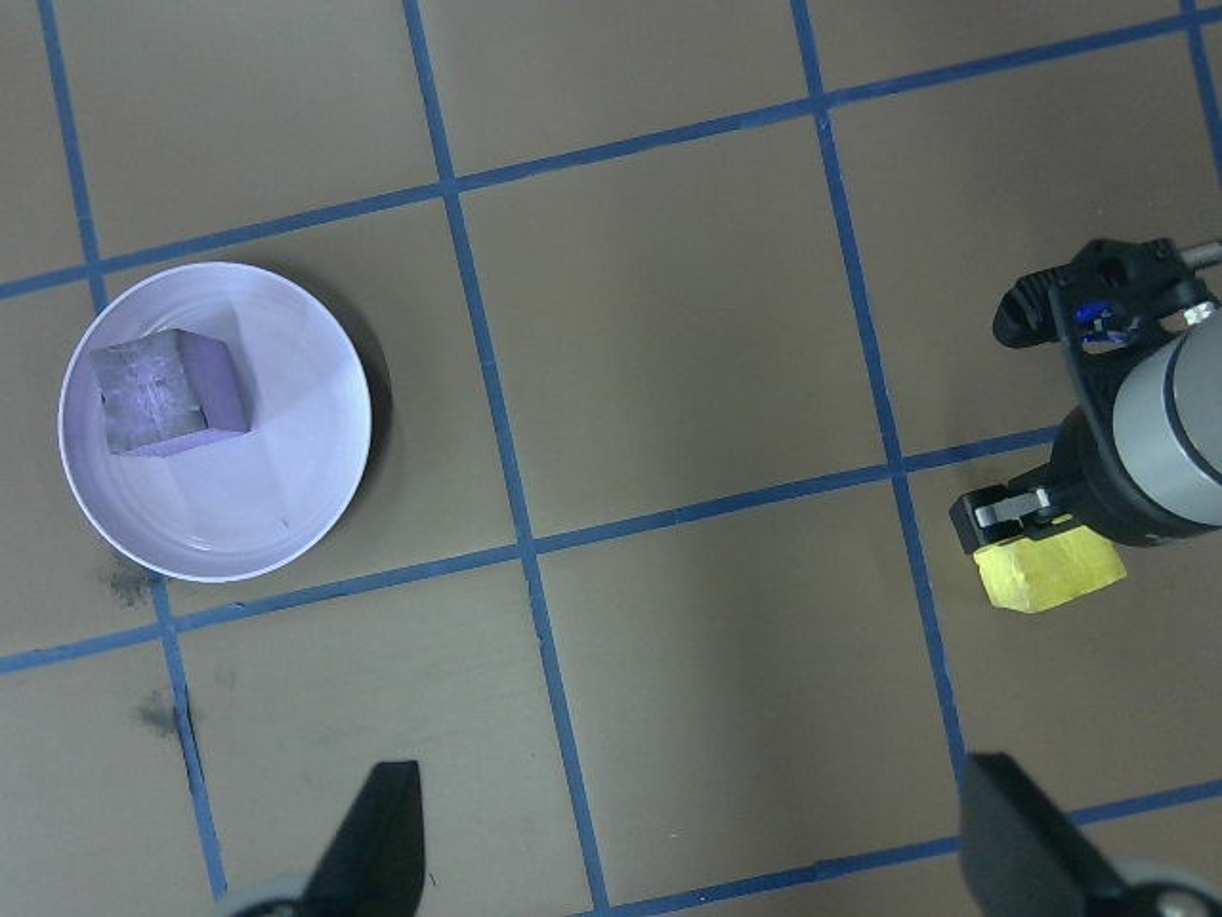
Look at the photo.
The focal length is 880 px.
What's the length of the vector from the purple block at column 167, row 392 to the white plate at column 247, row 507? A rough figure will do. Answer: 92 mm
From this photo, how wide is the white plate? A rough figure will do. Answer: 197 mm
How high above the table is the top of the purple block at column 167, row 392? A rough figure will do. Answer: 62 mm
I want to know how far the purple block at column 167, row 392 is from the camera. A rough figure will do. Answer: 513 mm
